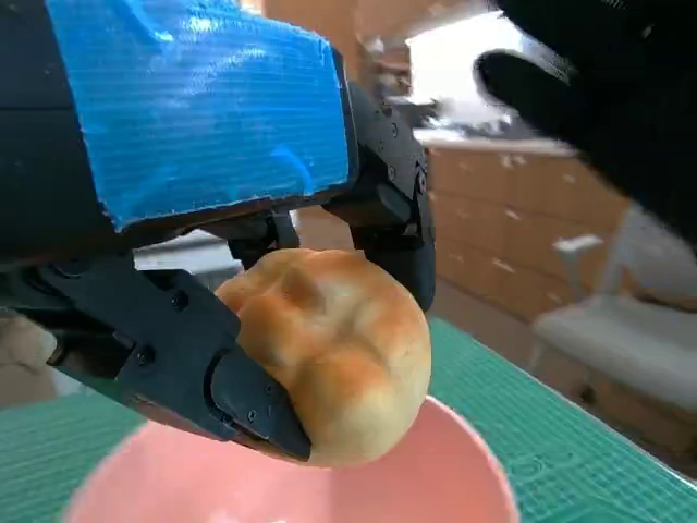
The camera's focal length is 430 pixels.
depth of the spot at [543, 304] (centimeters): 190
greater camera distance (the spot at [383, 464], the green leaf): green leaf not visible
